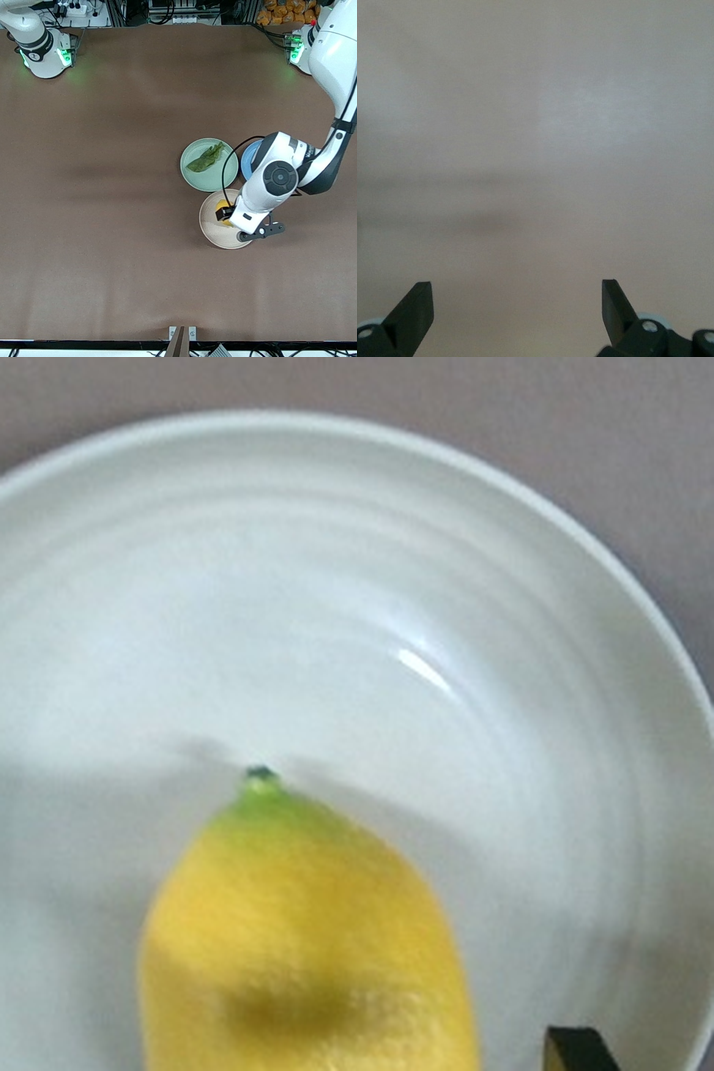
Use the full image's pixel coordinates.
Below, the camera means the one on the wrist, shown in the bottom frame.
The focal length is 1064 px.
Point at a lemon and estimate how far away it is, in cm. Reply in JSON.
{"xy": [307, 1026], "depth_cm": 17.7}
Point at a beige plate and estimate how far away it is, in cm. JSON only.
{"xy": [102, 637], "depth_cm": 21.5}
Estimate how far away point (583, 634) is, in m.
0.21
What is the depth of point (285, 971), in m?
0.18
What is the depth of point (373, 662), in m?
0.22
